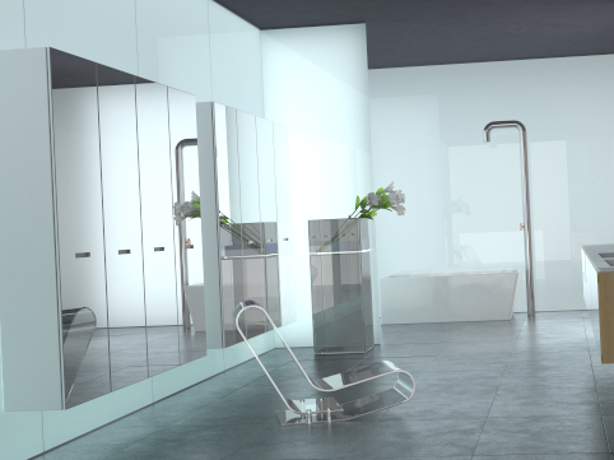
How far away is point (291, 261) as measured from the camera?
42.0 feet

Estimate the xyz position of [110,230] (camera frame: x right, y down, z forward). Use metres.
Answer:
(-1.32, 0.00, 7.87)

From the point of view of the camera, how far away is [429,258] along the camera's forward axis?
55.5 feet

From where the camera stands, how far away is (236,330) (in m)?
10.6

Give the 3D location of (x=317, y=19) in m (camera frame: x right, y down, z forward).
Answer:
(0.13, -2.41, 13.00)

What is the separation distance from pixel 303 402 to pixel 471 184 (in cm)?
876

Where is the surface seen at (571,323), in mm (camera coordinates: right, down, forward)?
(3460, 1223, 14561)

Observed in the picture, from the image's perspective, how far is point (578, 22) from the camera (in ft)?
44.7

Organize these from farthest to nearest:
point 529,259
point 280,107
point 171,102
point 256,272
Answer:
1. point 529,259
2. point 280,107
3. point 256,272
4. point 171,102

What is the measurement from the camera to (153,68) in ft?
32.7

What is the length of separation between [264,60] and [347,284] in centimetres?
295

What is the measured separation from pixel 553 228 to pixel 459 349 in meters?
4.88

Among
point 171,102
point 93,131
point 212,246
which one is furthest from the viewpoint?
point 212,246

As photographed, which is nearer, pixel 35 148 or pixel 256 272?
pixel 35 148

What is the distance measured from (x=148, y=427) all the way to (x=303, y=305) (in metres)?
5.14

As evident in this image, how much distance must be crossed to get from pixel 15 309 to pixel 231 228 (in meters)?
3.65

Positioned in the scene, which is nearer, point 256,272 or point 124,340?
point 124,340

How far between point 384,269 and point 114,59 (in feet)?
28.3

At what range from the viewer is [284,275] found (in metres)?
12.5

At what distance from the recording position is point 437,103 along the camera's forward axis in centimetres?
1686

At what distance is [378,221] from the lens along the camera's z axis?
1707 cm

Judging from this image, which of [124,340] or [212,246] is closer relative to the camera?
[124,340]

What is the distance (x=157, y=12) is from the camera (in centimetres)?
1012
